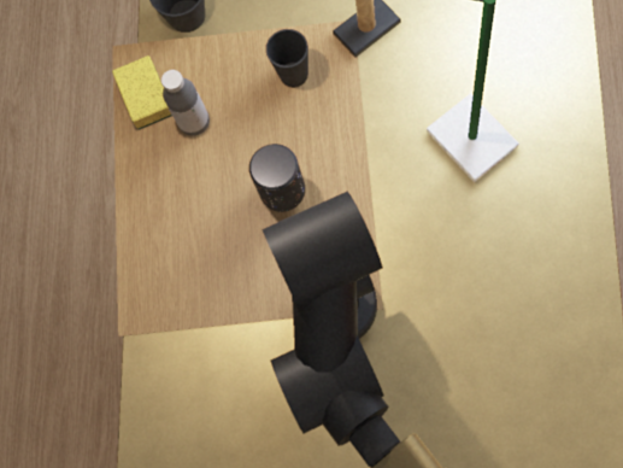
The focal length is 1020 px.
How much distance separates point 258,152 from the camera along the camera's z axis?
153.0 centimetres

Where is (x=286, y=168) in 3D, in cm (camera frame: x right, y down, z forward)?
(-3.7, -9.7, 151.8)

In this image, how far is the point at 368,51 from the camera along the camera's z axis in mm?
1684

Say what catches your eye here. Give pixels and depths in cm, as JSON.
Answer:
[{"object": "bottle", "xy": [184, 104], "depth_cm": 156.2}, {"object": "can", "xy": [277, 177], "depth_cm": 151.5}, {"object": "cup", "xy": [289, 53], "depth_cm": 166.2}]

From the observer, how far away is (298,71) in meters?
1.613

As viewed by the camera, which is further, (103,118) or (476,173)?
(103,118)

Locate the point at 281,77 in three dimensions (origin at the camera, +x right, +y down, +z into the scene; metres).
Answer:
(-0.048, -0.250, 1.645)

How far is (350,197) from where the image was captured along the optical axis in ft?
3.572

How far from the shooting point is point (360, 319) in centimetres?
151.6

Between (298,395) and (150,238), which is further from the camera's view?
(150,238)

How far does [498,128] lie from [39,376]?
132.6 cm

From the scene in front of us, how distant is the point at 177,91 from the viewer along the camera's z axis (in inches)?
60.47

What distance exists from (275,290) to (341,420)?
0.471 m

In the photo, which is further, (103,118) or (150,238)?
(103,118)

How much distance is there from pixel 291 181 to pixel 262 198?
0.279ft

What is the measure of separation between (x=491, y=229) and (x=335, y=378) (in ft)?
1.748

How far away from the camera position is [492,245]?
5.138ft

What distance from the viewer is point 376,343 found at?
1.540m
